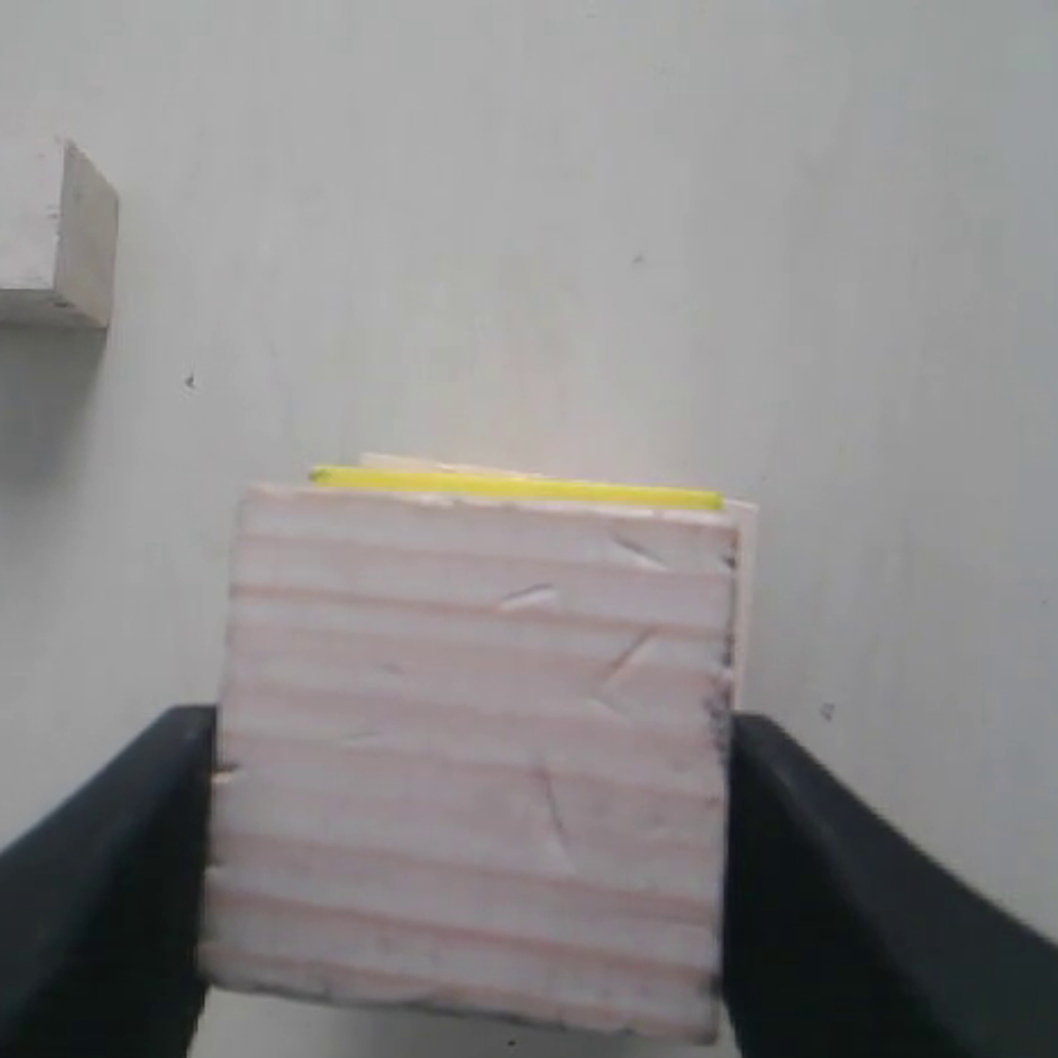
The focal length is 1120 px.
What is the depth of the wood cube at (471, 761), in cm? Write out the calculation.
True size ≈ 4.9 cm
Edges: (456, 1012), (488, 501)
Size in pixels = √((488 − 456)² + (1012 − 501)²) = 512 px
Distance = focal length × true size ÷ size in pixels = 1120 × 4.9 ÷ 512 = 10.7 cm
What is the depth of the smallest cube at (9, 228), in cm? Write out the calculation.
True size ≈ 4.9 cm
Edges: (0, 324), (19, 138)
Size in pixels = √((19 − 0)² + (324 − 138)²) = 187 px
Distance = focal length × true size ÷ size in pixels = 1120 × 4.9 ÷ 187 = 29.3 cm
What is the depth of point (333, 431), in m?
0.305
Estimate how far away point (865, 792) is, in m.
0.292
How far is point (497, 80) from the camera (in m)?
0.313
